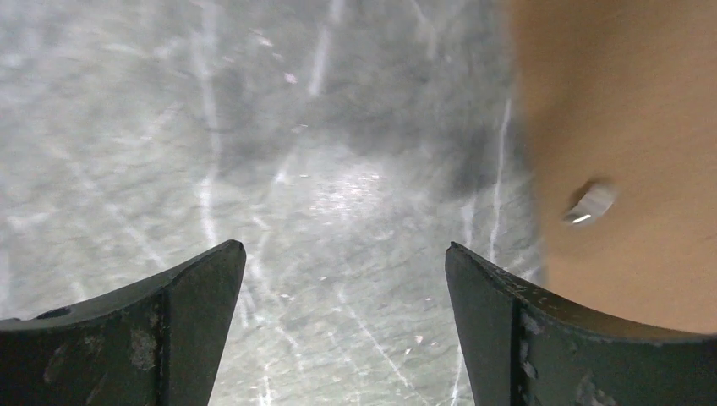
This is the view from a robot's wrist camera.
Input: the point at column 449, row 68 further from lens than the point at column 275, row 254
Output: No.
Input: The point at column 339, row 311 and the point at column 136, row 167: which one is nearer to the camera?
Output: The point at column 136, row 167.
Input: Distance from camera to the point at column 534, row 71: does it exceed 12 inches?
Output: No.
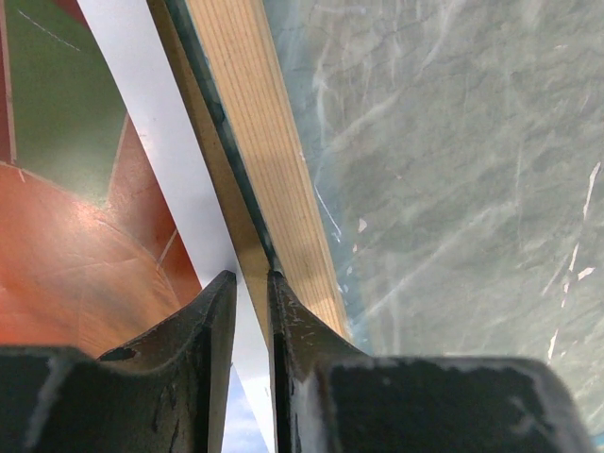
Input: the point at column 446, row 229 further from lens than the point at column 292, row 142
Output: Yes.
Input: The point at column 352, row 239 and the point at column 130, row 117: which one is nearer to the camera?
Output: The point at column 130, row 117.
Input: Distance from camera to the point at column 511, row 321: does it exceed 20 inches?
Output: No.
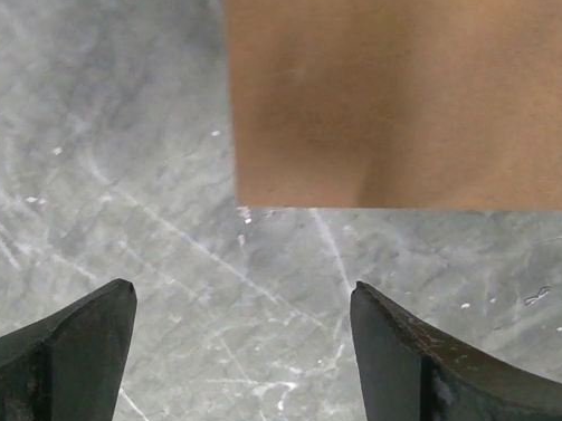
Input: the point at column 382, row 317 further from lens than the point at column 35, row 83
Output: No.
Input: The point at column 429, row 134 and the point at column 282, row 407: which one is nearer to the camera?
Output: The point at column 429, row 134.
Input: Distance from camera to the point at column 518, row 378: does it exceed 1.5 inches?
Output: Yes.
